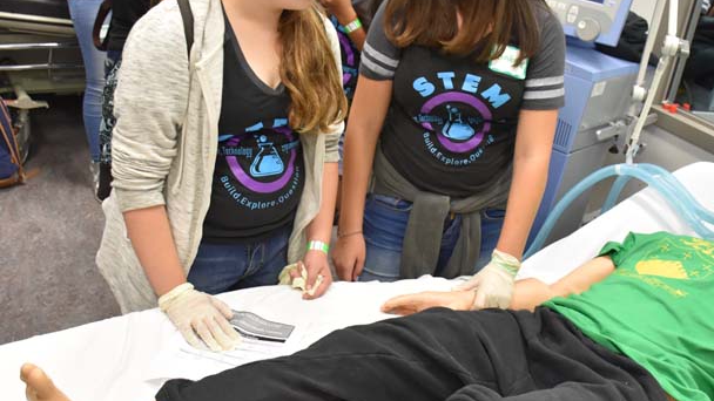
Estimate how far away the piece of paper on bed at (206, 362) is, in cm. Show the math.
Opposite edges: (151, 360), (284, 344)
True span ~ 26.3 cm
Span in pixels = sqrt((284 - 151)**2 + (360 - 344)**2) = 134 px
Focal length ~ 670 px
Distance = focal length * true span / span in pixels = 670 * 26.3 / 134 = 131.5 cm
